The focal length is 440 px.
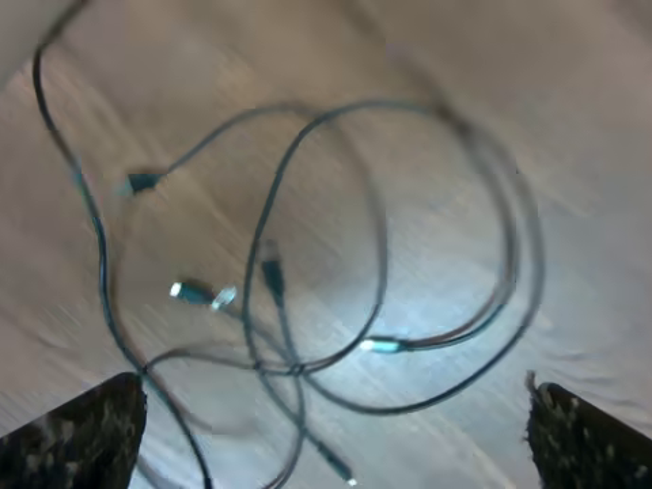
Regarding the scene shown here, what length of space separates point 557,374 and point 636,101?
255 millimetres

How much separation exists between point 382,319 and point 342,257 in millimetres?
62

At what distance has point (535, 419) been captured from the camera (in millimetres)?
93

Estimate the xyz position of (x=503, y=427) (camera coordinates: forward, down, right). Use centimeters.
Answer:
(36.8, 15.6, 15.1)

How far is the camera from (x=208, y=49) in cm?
37.2

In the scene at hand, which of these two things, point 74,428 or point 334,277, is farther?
point 334,277

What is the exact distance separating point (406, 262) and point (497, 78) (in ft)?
0.595

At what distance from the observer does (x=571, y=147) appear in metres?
0.380

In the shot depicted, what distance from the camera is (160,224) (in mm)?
365

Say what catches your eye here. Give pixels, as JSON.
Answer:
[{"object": "cables", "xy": [302, 360]}]

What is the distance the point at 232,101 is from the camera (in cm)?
37.1

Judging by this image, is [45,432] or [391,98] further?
[391,98]

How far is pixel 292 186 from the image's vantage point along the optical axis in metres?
0.370

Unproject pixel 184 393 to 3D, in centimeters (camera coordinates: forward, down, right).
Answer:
(36.0, 12.0, -11.4)

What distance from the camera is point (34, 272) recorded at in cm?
36.0

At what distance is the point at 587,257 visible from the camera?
1.234 feet

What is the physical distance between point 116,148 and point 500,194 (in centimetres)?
32.4
